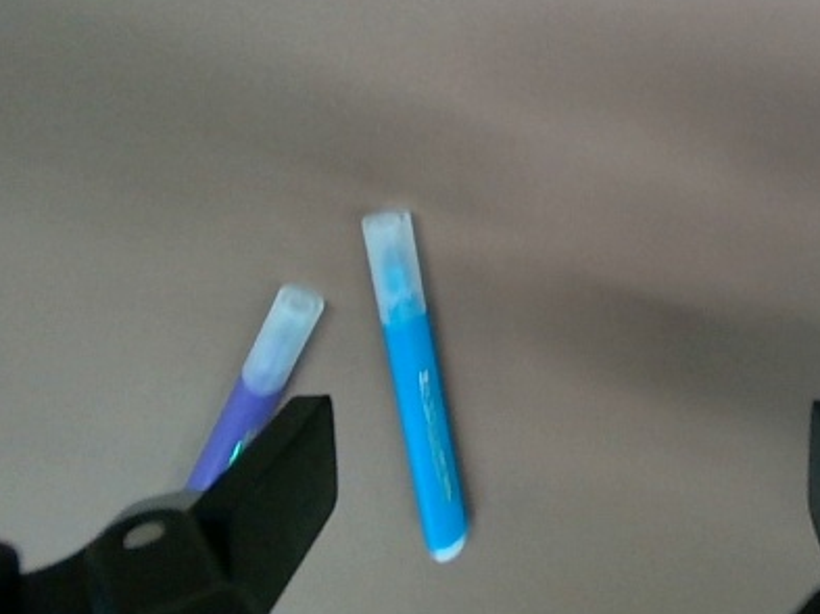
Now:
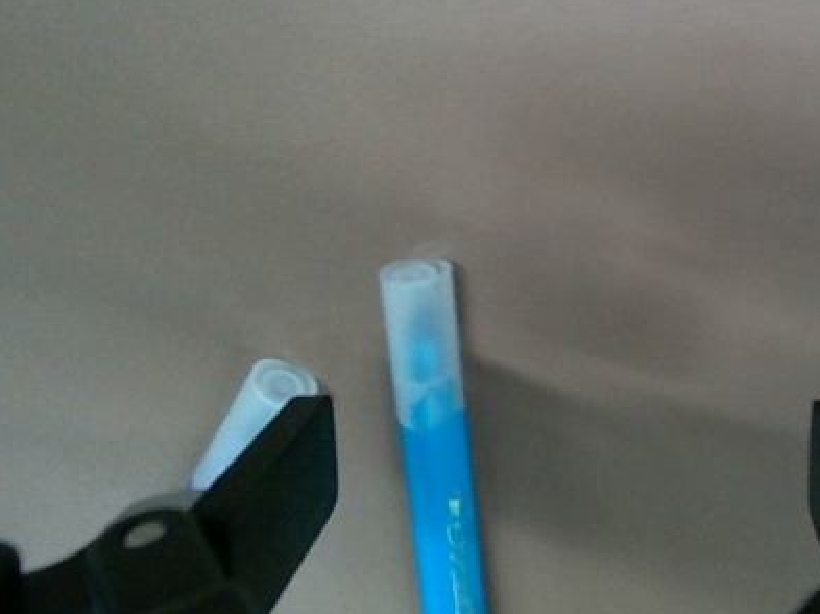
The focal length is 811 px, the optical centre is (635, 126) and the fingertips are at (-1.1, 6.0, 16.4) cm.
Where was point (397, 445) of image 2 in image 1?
[382, 338]
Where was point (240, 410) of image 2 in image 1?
[272, 323]
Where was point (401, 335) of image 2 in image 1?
[378, 263]
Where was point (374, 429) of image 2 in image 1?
[365, 329]
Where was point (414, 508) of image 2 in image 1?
[395, 382]
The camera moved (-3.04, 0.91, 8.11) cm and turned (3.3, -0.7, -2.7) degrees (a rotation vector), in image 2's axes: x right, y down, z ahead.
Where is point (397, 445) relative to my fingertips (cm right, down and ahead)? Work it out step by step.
Match in image 1: (382, 338)
Lens distortion: small
With the camera's turn undone = (382, 338) rotated by (-3.3, 0.7, 2.7) degrees = (378, 376)
Parallax in y = 376 - 445 = -69 px
Pixels from centre = 376 - 126 = 250 px
Depth = (focal length × move down - pixels from centre × move ahead) / parallax = (811 × 0.91 - 250 × 8.11) / (-69) = (738.01 - 2027.5) / (-69) = -1289.49 / (-69) = 18.7 cm
Right of the camera = (x - centre x) × depth / focal length = (397 - 635) × 18.7 / 811 = -5.5 cm
Down from the camera = (y - centre y) × depth / focal length = (445 - 126) × 18.7 / 811 = 7.4 cm
From the fingertips = (right, down, depth) - fingertips = (-5.5, 7.4, 18.7) - (-1.1, 6.0, 16.4) = (-4.4, 1.4, 2.3) cm
Would the fingertips close on that exact spot? no
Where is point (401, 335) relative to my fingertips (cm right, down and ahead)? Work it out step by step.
Match in image 1: (378, 263)
Lens distortion: small
With the camera's turn undone = (378, 263) rotated by (-3.3, 0.7, 2.7) degrees = (379, 299)
Parallax in y = 299 - 335 = -36 px
Pixels from centre = 299 - 126 = 173 px
Depth = (focal length × move down - pixels from centre × move ahead) / parallax = (811 × 0.91 - 173 × 8.11) / (-36) = (738.01 - 1403.03) / (-36) = -665.02 / (-36) = 18.5 cm
Right of the camera = (x - centre x) × depth / focal length = (401 - 635) × 18.5 / 811 = -5.3 cm
Down from the camera = (y - centre y) × depth / focal length = (335 - 126) × 18.5 / 811 = 4.8 cm
From the fingertips = (right, down, depth) - fingertips = (-5.3, 4.8, 18.5) - (-1.1, 6.0, 16.4) = (-4.2, -1.2, 2.1) cm
Would the fingertips close on that exact spot? no
